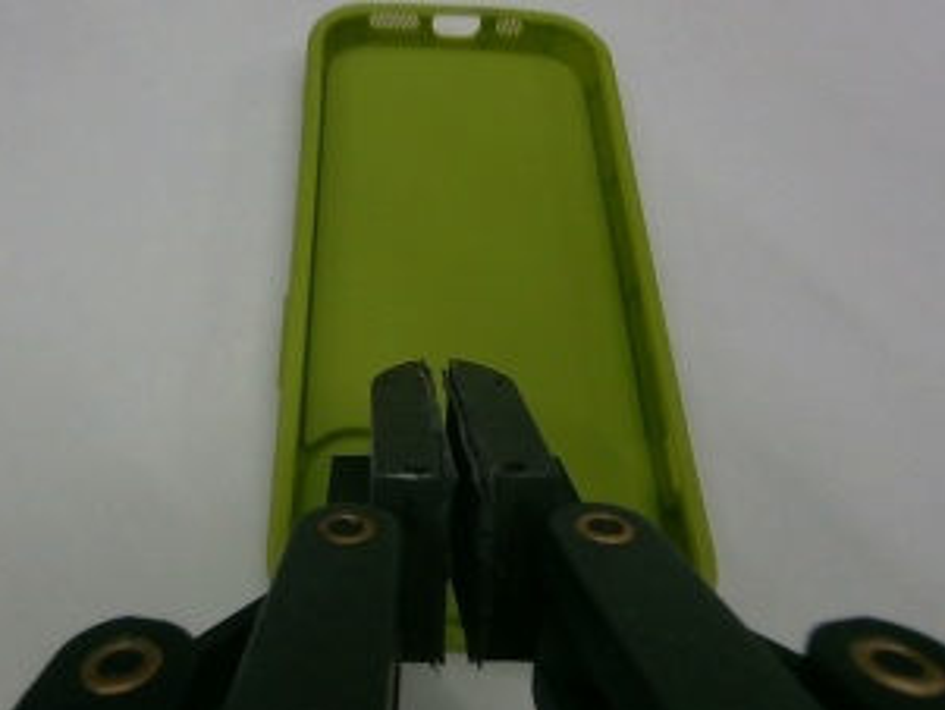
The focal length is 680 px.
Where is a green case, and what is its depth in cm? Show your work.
Location: (469, 256)
Opposite edges: (290, 285), (657, 295)
Span in pixels = √((657 − 290)² + (295 − 285)²) = 367 px
Actual span ≈ 7.9 cm
Distance from the camera = focal length × actual span / span in pixels = 680 × 7.9 / 367 = 14.6 cm
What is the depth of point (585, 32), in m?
0.18
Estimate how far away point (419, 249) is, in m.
0.15
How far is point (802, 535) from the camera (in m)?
0.13
